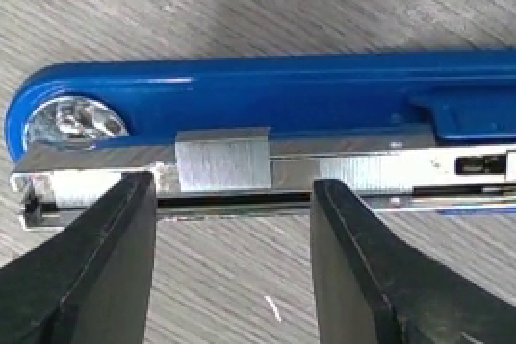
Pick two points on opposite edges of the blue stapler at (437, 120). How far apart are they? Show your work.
Actual span ≈ 3.7 cm
Opposite edges: (435, 52), (440, 209)
Apparent span = sqrt((440 - 435)^2 + (209 - 52)^2) = 157 px
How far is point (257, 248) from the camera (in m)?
0.211
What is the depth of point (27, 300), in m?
0.085
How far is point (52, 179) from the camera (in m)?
0.171
